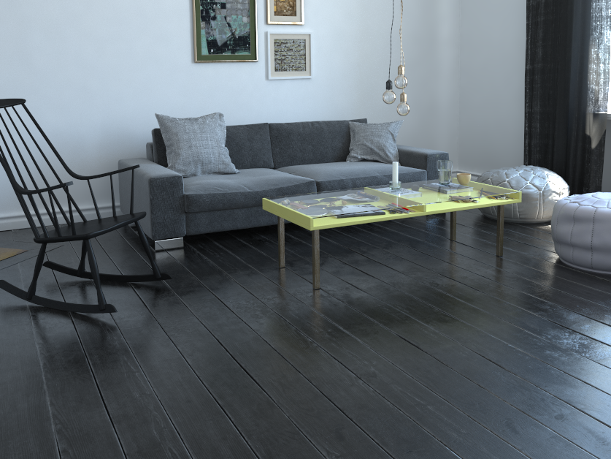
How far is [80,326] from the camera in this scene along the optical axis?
2927mm

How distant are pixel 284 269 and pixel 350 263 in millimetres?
401

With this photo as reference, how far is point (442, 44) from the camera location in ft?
20.3

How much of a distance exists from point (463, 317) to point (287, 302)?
829mm

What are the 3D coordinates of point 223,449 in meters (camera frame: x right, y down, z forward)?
(-0.25, 0.65, 1.99)

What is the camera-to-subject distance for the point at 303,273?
11.9 feet

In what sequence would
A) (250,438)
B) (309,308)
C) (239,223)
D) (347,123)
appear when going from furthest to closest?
(347,123)
(239,223)
(309,308)
(250,438)

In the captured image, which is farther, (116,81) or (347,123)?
(347,123)

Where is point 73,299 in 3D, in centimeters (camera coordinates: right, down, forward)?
(-117, 35, 327)

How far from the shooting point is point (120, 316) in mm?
3046

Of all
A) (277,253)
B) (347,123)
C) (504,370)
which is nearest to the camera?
(504,370)

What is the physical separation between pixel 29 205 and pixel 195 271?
1.85 m

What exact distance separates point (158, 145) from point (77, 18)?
113 cm

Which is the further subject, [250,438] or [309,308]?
[309,308]

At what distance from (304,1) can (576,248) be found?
3130mm

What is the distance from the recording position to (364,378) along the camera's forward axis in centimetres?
243

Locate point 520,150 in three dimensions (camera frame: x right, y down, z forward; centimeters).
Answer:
(193, -71, 578)

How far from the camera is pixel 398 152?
526cm

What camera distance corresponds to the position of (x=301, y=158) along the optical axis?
5.23 meters

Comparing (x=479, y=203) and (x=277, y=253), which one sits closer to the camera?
(x=479, y=203)

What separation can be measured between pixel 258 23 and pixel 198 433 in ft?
13.1

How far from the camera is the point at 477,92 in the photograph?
20.2 ft

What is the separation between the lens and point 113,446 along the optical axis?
2009mm
